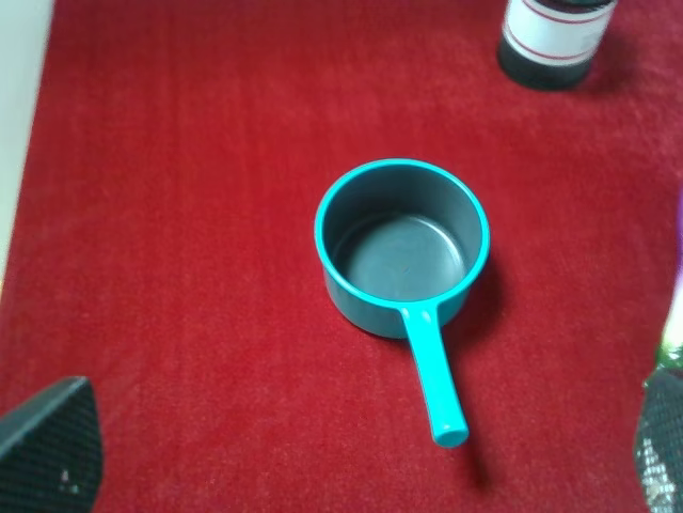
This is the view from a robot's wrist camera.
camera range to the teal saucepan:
0.487 m.
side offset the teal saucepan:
Right by 0.040 m.
